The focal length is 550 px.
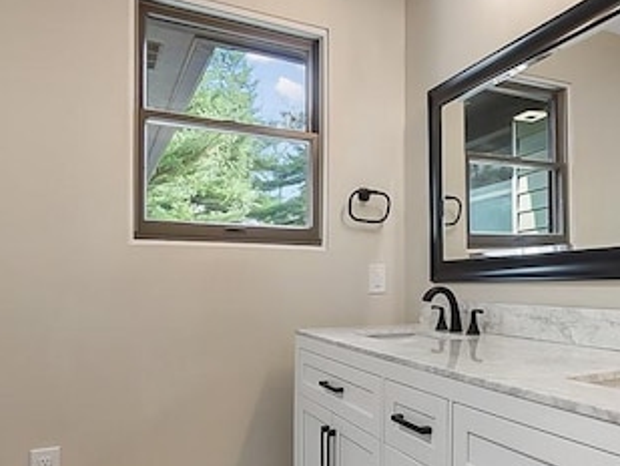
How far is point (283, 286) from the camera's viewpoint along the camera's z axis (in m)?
2.24

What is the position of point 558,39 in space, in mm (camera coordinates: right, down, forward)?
(734, -571, 1545)

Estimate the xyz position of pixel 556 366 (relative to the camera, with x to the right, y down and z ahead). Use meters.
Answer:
(0.54, 0.29, 1.09)

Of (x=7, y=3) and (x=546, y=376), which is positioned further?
(x=7, y=3)

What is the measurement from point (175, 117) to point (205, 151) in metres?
0.16

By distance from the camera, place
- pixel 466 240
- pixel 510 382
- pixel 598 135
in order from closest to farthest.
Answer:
pixel 510 382, pixel 598 135, pixel 466 240

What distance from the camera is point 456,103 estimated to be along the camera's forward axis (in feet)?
6.81

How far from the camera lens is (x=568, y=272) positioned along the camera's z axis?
1459 mm

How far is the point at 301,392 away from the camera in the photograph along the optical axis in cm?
195

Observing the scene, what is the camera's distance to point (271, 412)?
2180 mm

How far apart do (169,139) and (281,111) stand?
0.45 meters

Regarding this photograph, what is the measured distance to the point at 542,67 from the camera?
162cm

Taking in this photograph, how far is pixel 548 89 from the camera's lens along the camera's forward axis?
5.25 feet

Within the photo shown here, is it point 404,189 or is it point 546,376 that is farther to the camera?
point 404,189

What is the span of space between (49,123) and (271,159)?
749 millimetres

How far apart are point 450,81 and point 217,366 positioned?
1394mm

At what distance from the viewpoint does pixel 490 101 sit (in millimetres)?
1874

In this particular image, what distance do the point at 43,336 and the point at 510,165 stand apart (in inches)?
63.4

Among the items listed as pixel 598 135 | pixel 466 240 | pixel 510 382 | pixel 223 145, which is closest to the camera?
pixel 510 382

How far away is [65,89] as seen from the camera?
2047 millimetres

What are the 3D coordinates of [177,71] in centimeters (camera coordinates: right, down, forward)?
(-47, -61, 235)

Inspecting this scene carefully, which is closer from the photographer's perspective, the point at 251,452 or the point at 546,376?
the point at 546,376

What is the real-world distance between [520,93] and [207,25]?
1240 mm
